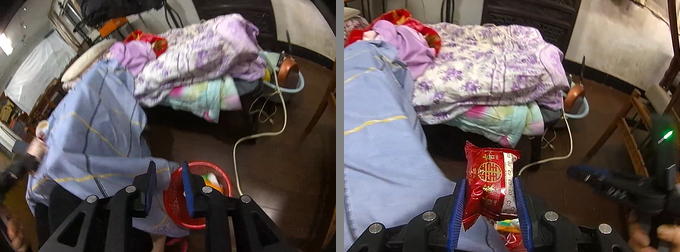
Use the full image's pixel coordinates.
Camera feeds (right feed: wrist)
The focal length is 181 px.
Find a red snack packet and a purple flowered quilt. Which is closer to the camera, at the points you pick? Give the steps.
Red snack packet: pixel (490, 184), depth ≈ 11.3 cm
Purple flowered quilt: pixel (490, 66), depth ≈ 51.0 cm
Depths: 11.3 < 51.0
Closer to the camera: red snack packet
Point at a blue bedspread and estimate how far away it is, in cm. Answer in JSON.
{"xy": [344, 160], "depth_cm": 15.4}
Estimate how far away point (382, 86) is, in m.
0.243
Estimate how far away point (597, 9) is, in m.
0.954
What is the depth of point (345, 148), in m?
0.163
